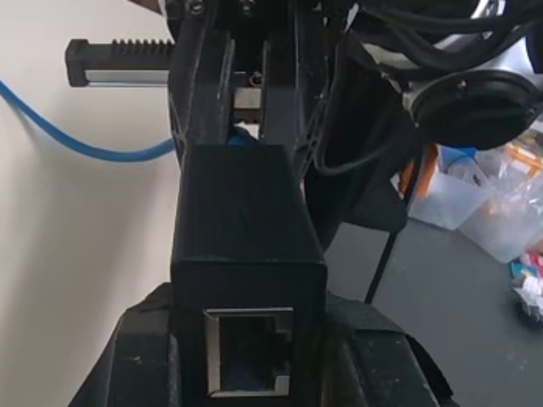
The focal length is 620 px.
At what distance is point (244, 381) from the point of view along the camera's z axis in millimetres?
81

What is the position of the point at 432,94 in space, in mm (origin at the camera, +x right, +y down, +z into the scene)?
(74, -50, 301)

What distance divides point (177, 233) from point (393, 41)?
19.5 cm

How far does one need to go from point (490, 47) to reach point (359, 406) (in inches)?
9.05

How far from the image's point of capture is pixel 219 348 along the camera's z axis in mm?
80

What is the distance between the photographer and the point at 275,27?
17.2 centimetres

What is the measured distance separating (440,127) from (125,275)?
16.5cm

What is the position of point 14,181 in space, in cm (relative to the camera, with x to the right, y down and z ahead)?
(-12.2, -1.1, 28.3)

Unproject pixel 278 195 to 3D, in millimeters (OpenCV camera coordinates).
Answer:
(1, -1, 94)

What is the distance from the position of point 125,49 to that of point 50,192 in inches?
4.33

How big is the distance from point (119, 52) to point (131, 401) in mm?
166

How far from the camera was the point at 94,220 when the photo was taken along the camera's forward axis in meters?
0.288

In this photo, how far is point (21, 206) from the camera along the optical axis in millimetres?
270

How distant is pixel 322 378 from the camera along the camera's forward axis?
80 mm

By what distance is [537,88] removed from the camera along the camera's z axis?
33.4 cm

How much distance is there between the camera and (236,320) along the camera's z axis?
80mm

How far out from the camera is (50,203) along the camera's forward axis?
0.282m
